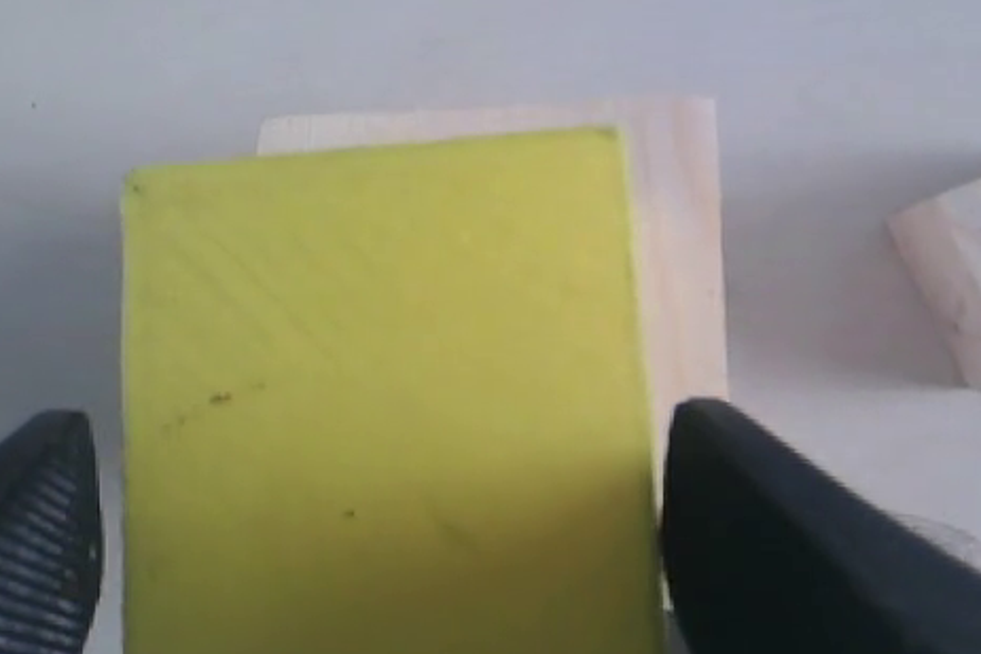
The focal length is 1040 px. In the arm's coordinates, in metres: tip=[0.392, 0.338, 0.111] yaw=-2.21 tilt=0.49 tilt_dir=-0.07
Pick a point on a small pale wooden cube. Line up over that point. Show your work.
Small pale wooden cube: pixel (975, 242)
Spot straight below the gripper: (380, 483)
Error right in the picture: about 0.087 m
Error up in the picture: about 0.029 m
Picture right, in the arm's axes = (cos(yaw), sin(yaw)) = (cos(-2.21), sin(-2.21)) = (-0.597, -0.803)
Picture up, in the arm's axes = (-sin(yaw), cos(yaw)) = (0.803, -0.597)
Move = error right * picture right + error up * picture up = 0.087 * (-0.597, -0.803) + 0.029 * (0.803, -0.597) = (-0.029, -0.087) m
Target = tip + move = (0.392, 0.338) + (-0.029, -0.087) = (0.363, 0.251) m
Distance to move = sqrt((-0.029)^2 + (-0.087)^2) = 0.092 m
Lined up before the move (within 0.02 m)? 0.092 >= 0.02, so no
